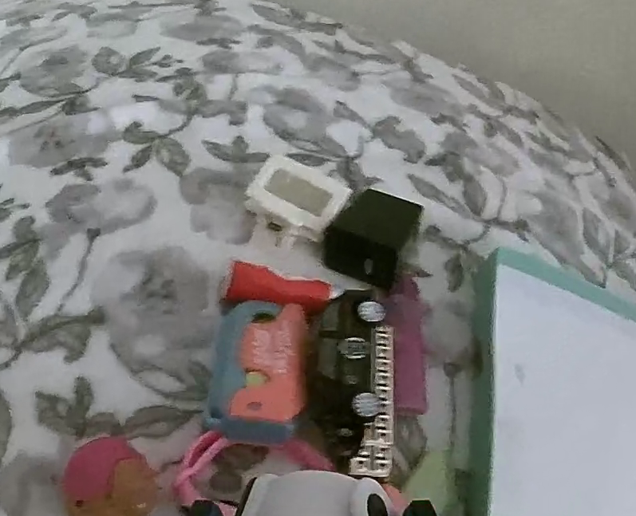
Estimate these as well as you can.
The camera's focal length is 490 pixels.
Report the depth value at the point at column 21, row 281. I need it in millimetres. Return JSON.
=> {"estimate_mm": 234}
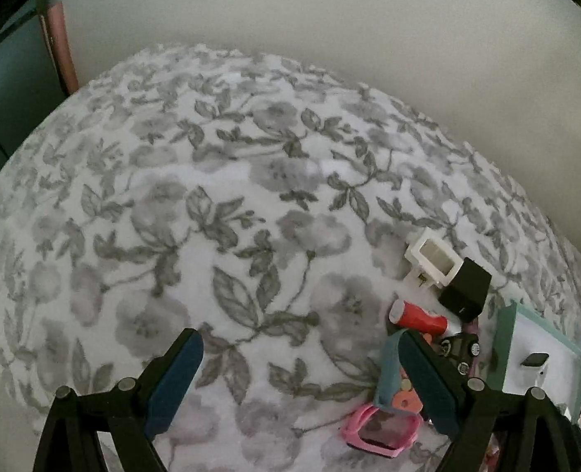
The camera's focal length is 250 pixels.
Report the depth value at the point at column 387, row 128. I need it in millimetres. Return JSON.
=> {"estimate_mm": 326}
